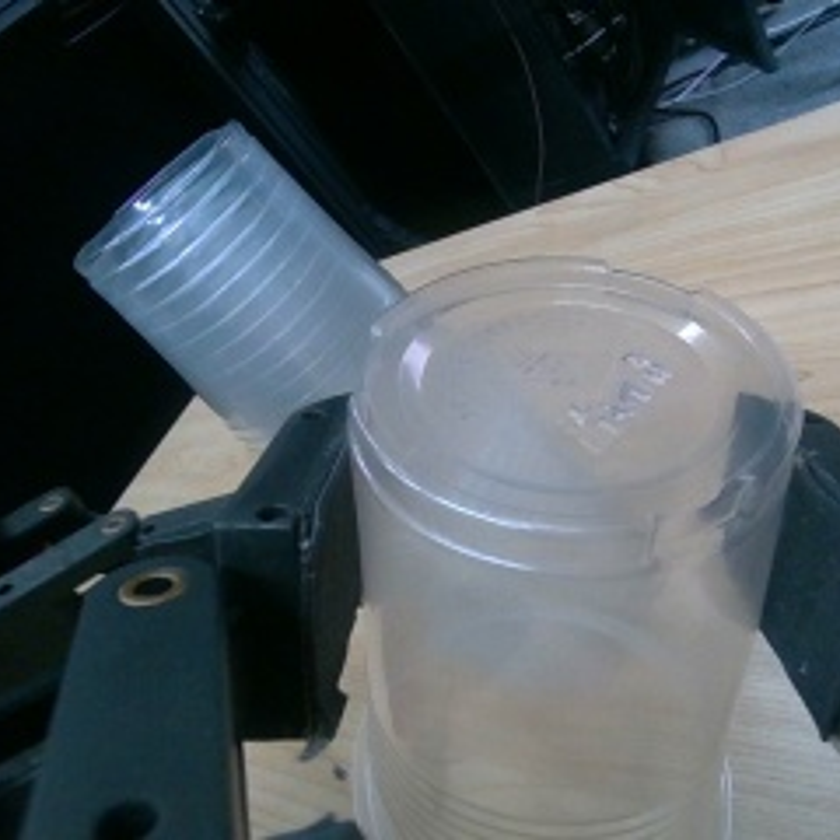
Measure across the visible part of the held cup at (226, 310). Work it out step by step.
True size ≈ 4.8 cm
Opposite edges: (173, 364), (324, 213)
Apparent size = √((324 - 173)² + (364 - 213)²) = 214 px
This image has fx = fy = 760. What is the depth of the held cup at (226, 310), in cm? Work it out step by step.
Distance from the camera = focal length · true size / apparent size = 760 · 4.8 / 214 = 17.0 cm
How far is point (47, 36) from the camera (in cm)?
116.9
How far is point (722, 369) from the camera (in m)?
0.088
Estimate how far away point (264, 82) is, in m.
1.430
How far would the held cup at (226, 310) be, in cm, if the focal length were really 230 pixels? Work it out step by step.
Distance from the camera = focal length · true size / apparent size = 230 · 4.8 / 214 = 5.2 cm
